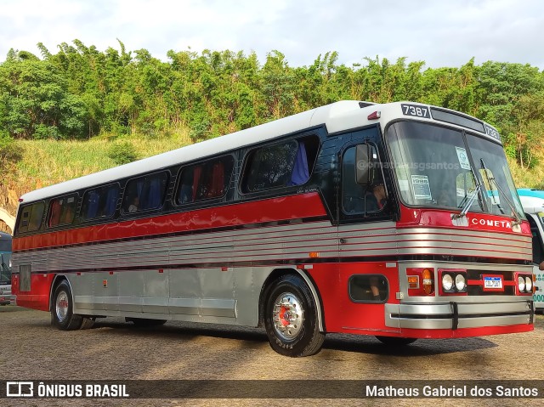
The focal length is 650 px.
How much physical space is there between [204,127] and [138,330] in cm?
4566

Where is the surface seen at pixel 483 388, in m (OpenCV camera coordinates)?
(2.11, 1.85, 6.50)

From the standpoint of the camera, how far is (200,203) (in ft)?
35.6

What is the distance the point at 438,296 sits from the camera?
23.9ft

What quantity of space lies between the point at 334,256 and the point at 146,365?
283 centimetres

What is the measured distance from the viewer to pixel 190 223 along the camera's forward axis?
11.0 meters

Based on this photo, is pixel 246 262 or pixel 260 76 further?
pixel 260 76

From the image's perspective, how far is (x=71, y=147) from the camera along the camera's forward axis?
5259 cm

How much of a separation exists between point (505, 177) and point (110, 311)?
822 cm

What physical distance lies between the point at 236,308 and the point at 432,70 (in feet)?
197

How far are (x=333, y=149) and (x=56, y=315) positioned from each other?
9240 mm

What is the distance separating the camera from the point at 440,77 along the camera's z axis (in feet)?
214

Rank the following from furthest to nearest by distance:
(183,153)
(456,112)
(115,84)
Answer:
(115,84)
(183,153)
(456,112)

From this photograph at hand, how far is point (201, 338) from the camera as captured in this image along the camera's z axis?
11.7 m

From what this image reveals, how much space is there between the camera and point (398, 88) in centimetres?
5925

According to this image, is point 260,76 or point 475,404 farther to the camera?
point 260,76

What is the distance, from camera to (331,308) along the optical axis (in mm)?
8219

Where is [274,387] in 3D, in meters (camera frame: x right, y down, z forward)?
(0.03, 1.90, 6.70)

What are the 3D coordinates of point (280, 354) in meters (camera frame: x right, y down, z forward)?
(0.11, 2.09, 8.98)

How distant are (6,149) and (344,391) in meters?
47.8

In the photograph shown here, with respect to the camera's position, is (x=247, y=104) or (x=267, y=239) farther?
(x=247, y=104)

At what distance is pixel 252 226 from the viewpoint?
967 cm

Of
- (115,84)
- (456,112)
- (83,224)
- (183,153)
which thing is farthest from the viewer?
(115,84)
